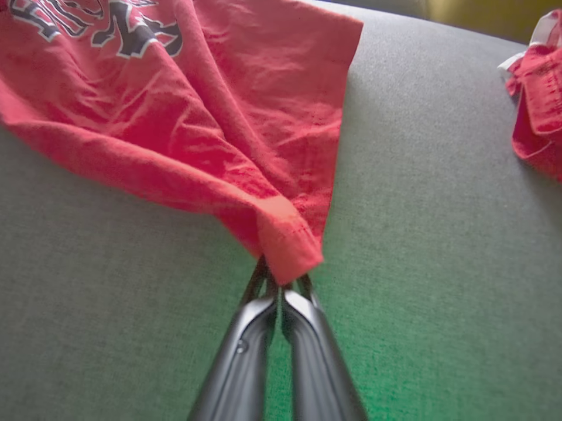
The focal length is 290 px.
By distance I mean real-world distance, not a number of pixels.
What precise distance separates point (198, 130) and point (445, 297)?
5.49 inches

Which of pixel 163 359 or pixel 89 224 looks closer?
pixel 163 359

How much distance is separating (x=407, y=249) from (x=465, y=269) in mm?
28

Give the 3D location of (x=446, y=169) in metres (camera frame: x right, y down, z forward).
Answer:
(0.099, -0.025, 0.176)

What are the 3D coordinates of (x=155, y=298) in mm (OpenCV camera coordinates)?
(-54, 38, 126)

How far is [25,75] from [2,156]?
52mm

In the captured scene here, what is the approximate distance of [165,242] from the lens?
0.455 feet

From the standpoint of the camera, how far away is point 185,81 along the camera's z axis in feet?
0.521

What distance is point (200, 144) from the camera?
0.143 meters

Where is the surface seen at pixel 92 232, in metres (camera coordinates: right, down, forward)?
(-0.092, 0.011, 0.140)

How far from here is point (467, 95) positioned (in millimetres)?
220

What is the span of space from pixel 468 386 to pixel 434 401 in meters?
0.016

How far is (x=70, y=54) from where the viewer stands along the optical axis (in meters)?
0.177

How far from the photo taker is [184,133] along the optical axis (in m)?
0.144

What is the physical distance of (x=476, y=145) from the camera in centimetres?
19.0

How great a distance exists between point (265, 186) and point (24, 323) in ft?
0.393

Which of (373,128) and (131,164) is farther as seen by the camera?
(373,128)

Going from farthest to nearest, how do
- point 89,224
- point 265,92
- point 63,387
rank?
point 265,92, point 89,224, point 63,387

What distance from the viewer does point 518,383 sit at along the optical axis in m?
0.115

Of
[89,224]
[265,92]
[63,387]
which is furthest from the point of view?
[265,92]

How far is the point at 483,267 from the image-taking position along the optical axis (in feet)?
0.464

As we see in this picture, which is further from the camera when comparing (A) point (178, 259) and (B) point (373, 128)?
(B) point (373, 128)
